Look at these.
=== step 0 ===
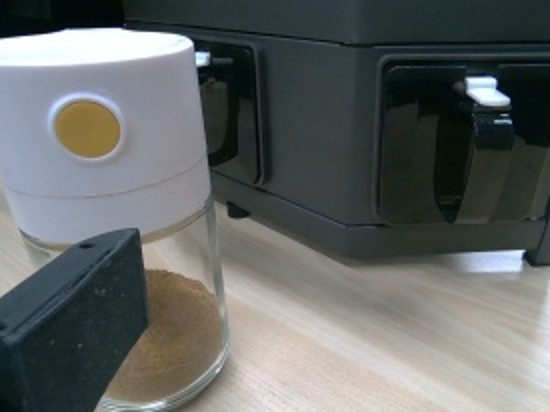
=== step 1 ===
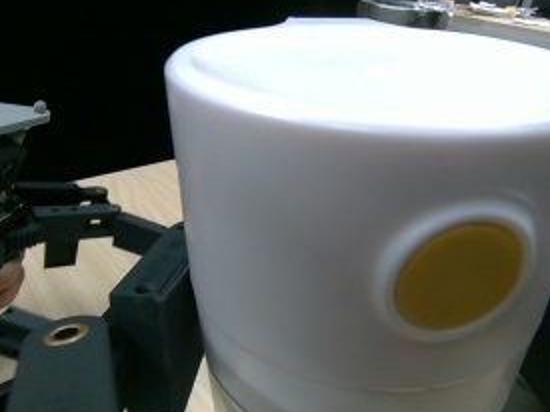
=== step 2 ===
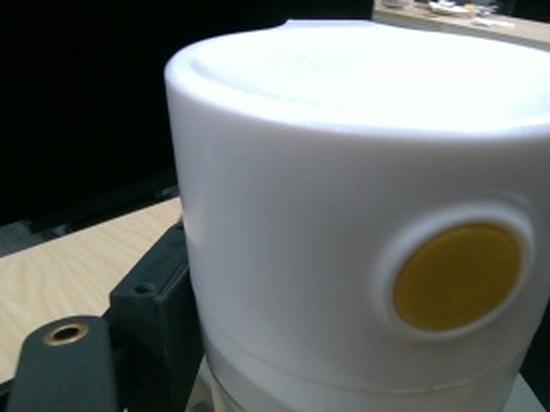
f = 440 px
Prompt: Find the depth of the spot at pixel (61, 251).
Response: About 467 millimetres.

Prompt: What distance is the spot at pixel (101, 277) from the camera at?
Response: It's 436 millimetres away.

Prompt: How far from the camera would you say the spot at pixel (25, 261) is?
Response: Around 452 millimetres.

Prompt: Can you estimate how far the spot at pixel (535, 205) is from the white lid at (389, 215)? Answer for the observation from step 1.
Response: ~18 millimetres

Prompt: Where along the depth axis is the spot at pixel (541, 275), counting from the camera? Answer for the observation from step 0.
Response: 137 millimetres.

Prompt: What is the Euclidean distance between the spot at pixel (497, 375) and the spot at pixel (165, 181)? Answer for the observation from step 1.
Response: They're about 478 millimetres apart.

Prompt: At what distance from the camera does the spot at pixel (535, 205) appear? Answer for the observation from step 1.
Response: 48 millimetres or so.

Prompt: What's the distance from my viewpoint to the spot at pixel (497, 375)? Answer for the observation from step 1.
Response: Roughly 67 millimetres.

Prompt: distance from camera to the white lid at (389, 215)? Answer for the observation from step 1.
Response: It's about 47 millimetres away.

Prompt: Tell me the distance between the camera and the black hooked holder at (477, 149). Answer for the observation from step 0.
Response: That's 94 millimetres.

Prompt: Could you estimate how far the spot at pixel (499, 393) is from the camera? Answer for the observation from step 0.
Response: The spot at pixel (499, 393) sits about 96 millimetres away.

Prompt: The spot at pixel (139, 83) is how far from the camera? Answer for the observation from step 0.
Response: Close to 64 millimetres.

